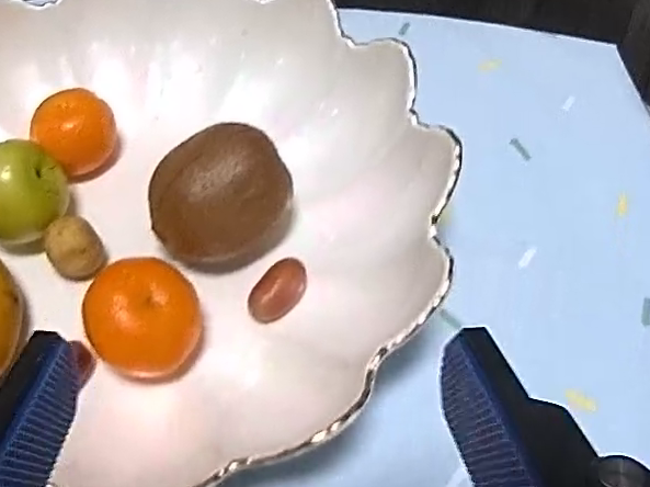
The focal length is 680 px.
Dragging the kiwi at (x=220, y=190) to the left in the image: away from the centre or toward the centre?
=> away from the centre
Is a right pan the correct fix for the kiwi being off-centre?
=> no
